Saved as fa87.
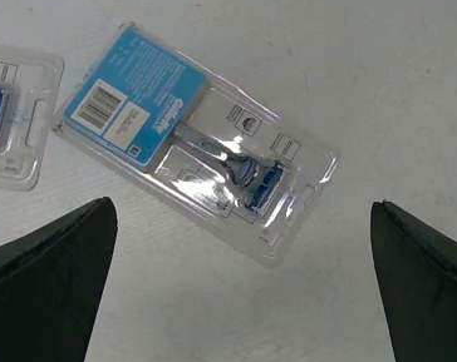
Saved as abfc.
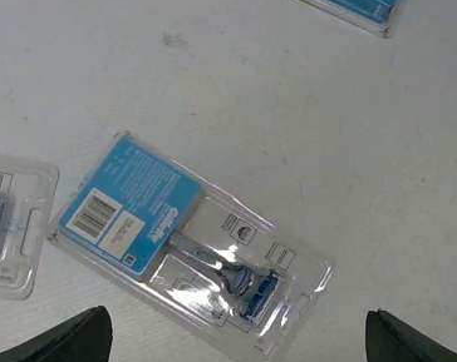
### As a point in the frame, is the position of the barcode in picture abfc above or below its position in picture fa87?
below

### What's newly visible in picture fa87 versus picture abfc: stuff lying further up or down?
down

